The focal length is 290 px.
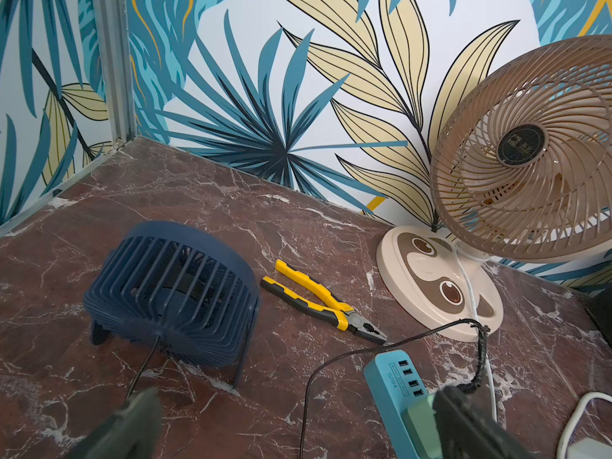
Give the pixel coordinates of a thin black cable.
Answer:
[306,402]

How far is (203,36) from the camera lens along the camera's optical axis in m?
0.465

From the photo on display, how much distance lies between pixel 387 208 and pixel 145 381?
1.650ft

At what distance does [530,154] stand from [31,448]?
53.7 cm

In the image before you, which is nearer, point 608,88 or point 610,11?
point 608,88

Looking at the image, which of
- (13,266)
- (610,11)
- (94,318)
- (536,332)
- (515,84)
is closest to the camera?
(94,318)

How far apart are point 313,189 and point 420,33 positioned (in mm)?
298

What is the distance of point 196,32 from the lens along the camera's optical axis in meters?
0.462

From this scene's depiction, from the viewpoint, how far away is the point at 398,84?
47.8cm

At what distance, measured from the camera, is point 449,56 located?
45.0cm

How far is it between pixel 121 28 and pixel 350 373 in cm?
59.5

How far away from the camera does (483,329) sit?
0.425 metres

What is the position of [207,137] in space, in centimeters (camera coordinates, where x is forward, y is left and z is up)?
(56.0, 19.5, 16.9)

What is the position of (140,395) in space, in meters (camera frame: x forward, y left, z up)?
(0.082, 0.050, -0.047)

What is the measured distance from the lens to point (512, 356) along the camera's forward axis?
440mm

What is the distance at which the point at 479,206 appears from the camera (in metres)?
0.377

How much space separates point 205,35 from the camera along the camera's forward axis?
1.519ft

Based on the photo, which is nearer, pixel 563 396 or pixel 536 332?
pixel 563 396

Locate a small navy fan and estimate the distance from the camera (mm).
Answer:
(172,296), 206 mm
